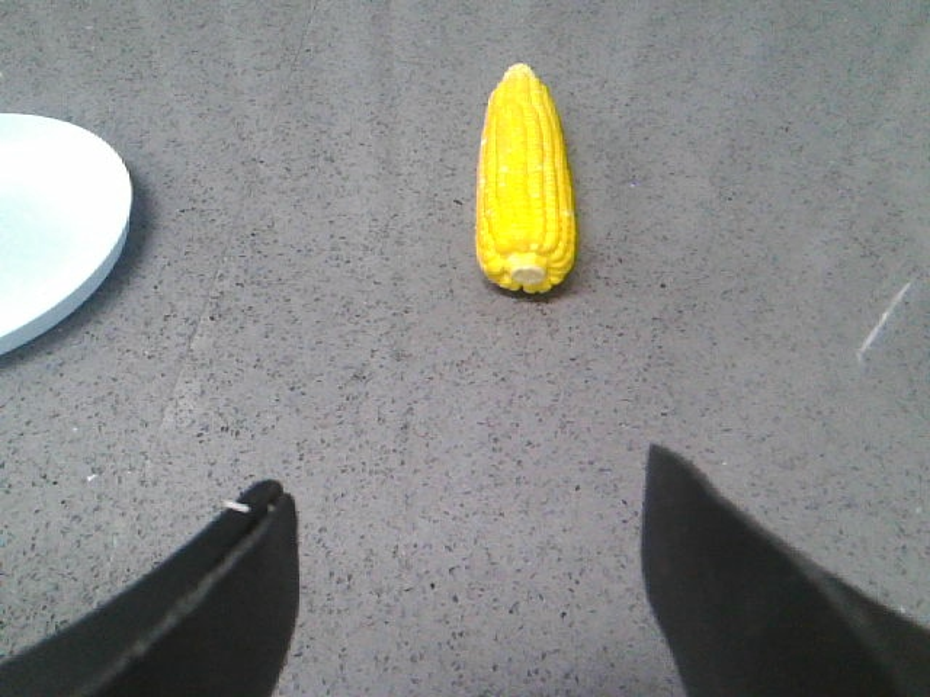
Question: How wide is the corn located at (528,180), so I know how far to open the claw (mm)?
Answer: It's about 50 millimeters across.

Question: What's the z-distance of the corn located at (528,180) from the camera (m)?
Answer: Around 0.365 meters.

